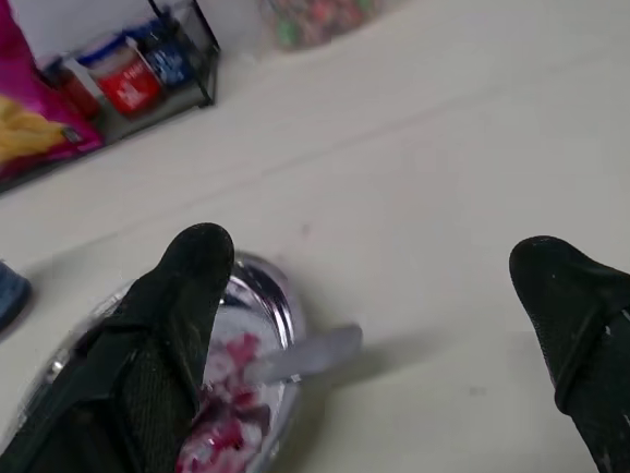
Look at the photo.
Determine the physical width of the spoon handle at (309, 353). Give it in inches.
0.5in
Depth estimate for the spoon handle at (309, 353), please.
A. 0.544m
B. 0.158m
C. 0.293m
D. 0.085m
B.
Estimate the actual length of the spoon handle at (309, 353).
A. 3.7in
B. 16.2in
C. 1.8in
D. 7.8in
C.
